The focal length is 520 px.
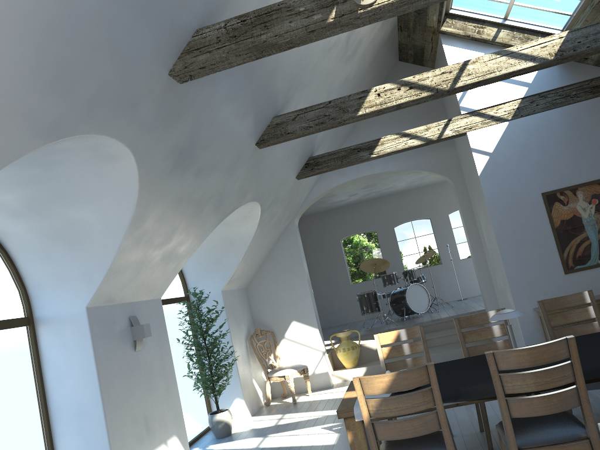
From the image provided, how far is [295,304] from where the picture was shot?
835cm

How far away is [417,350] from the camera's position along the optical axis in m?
4.79

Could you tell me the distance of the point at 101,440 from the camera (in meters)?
4.14

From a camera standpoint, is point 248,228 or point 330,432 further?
point 248,228

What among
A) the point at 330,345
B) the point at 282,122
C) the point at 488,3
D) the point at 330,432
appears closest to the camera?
the point at 282,122

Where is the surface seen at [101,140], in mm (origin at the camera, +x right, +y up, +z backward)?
(-1240, 526, -3250)

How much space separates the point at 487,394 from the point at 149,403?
10.1ft

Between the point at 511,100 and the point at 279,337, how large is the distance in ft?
16.0

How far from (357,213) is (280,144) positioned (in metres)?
7.75

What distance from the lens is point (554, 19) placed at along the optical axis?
634cm

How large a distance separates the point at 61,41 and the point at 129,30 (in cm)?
45

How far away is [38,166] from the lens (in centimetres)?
344

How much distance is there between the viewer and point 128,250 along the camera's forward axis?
4297 mm

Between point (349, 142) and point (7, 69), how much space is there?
6439mm

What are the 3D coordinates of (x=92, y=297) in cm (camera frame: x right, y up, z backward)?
(-170, -59, -426)

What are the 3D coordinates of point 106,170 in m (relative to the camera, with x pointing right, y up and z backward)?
(-1.36, 0.39, -3.66)

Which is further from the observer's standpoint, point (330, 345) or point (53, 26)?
point (330, 345)

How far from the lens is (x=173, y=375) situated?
212 inches

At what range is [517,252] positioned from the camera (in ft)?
21.5

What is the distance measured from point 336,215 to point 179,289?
6908mm

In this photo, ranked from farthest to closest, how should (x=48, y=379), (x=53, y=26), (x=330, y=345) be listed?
(x=330, y=345), (x=48, y=379), (x=53, y=26)

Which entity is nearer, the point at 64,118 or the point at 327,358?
the point at 64,118

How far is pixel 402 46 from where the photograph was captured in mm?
7744
